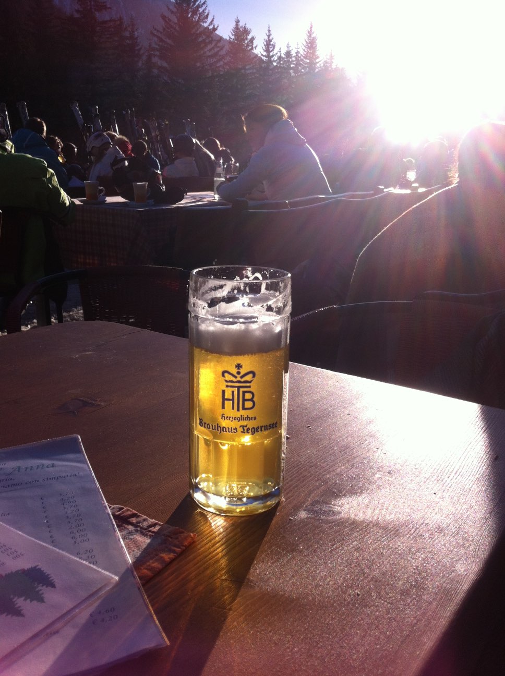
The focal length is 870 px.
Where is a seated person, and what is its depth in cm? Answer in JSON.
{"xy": [276, 160], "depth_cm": 469.0}
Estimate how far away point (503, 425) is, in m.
1.37
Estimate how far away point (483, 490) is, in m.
1.23
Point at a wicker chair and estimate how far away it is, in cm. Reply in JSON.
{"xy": [119, 297], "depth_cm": 243.1}
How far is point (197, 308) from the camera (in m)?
1.18
